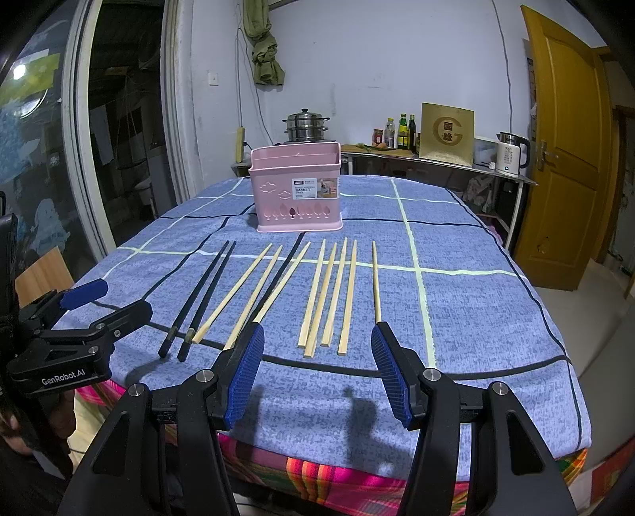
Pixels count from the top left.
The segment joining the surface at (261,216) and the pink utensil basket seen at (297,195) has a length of 0.072 m.
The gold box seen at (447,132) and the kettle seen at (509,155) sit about 0.376 m from each other.
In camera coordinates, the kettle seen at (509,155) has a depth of 0.876 m.
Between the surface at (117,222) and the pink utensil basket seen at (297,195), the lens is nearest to the pink utensil basket seen at (297,195).
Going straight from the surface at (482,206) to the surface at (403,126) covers 0.752 m.
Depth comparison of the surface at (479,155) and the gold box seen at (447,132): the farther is the surface at (479,155).
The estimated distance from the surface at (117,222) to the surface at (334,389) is 3.872 m.
